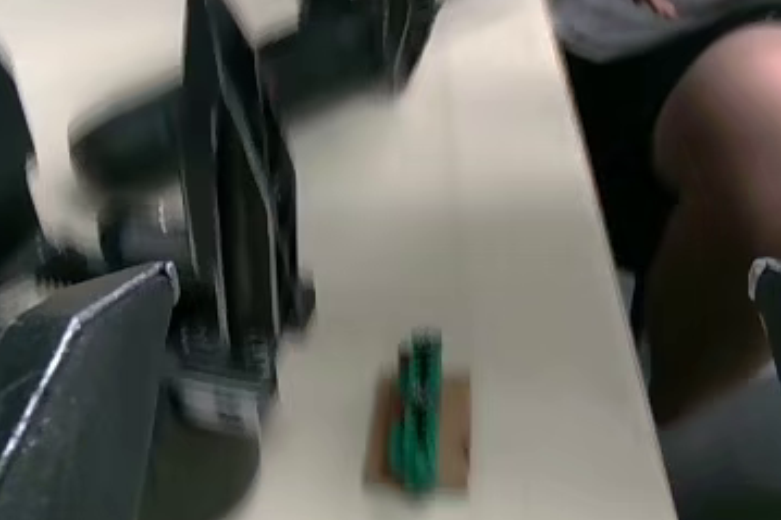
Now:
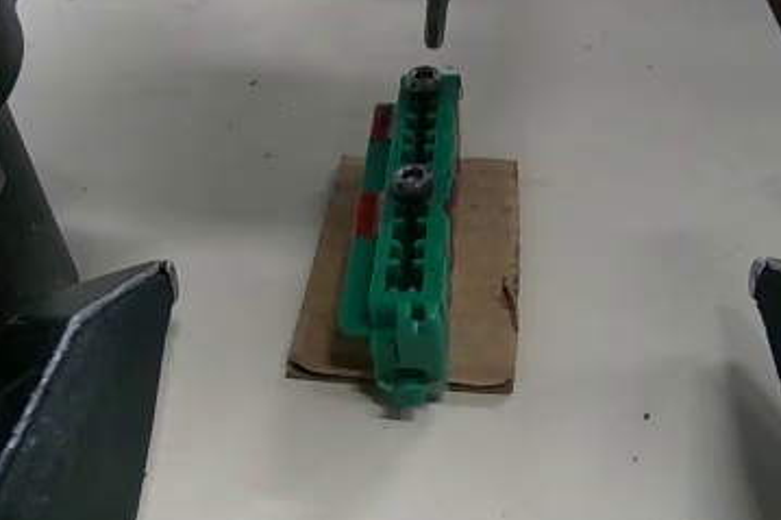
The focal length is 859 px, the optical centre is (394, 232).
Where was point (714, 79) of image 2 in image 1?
[579, 321]
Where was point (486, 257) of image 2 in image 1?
[455, 427]
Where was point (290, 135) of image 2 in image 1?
[352, 355]
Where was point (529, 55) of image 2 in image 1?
[480, 304]
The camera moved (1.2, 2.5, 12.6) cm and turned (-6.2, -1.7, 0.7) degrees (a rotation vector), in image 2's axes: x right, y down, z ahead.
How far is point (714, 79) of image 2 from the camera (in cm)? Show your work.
Match in image 1: (579, 321)
Lens distortion: small
With the camera's turn undone = (579, 321) rotated by (6.2, 1.7, -0.7) degrees = (605, 226)
Parallax in y = 226 - 79 = 147 px
Pixels from centre = 226 - 232 = -6 px
Depth = (focal length × move down - pixels from centre × move ahead) / parallax = (859 × 2.5 - (-6) × 12.6) / 147 = (2147.5 - (-75.6)) / 147 = 2223.1 / 147 = 15.1 cm
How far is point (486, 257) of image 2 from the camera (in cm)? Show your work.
Match in image 1: (455, 427)
Lens distortion: small
With the camera's turn undone = (455, 427) rotated by (6.2, 1.7, -0.7) degrees = (481, 331)
Parallax in y = 331 - 257 = 74 px
Pixels from centre = 331 - 232 = 99 px
Depth = (focal length × move down - pixels from centre × move ahead) / parallax = (859 × 2.5 - 99 × 12.6) / 74 = (2147.5 - 1247.4) / 74 = 900.1 / 74 = 12.2 cm
